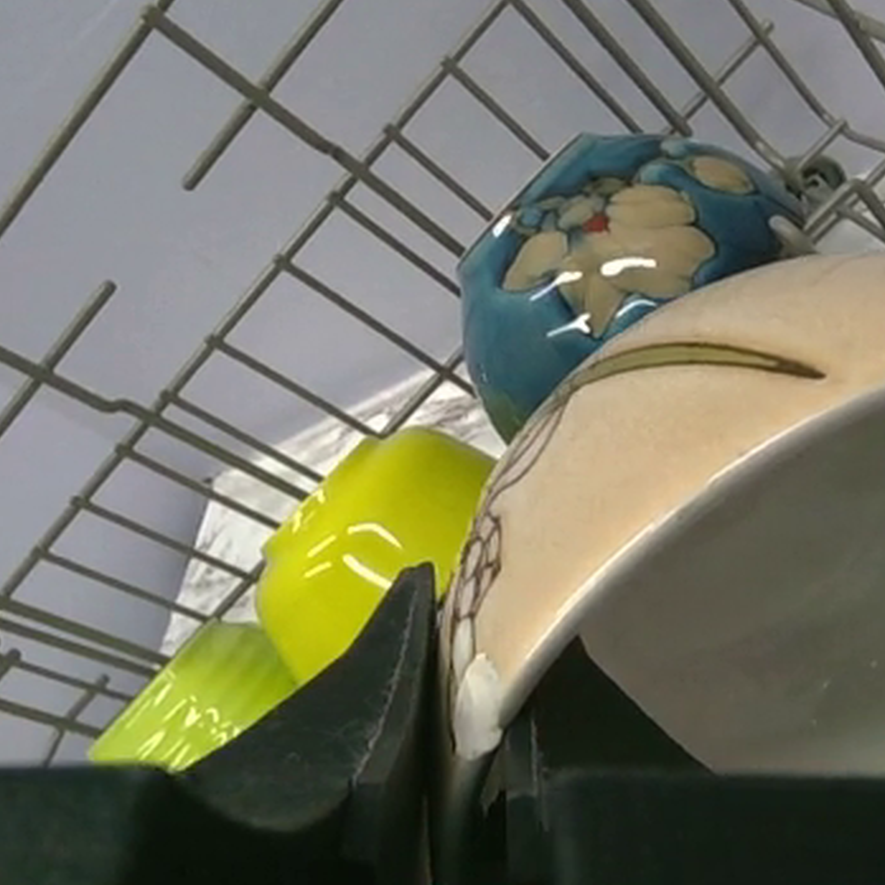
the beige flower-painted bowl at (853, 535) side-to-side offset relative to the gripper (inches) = 2.4 right
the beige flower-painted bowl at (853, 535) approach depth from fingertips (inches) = 0.6
